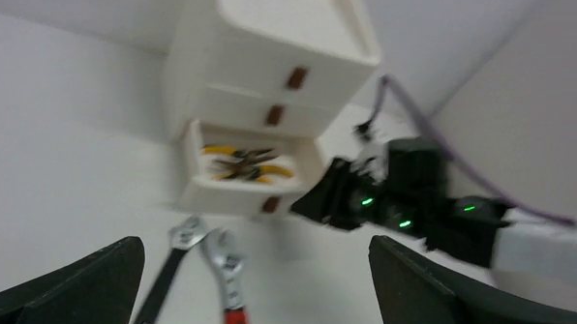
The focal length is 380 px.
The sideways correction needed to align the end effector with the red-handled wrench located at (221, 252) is 2.5 inches to the left.
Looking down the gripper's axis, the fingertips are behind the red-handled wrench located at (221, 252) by 8.0 inches.
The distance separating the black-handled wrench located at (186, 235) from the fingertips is 15.8 inches.
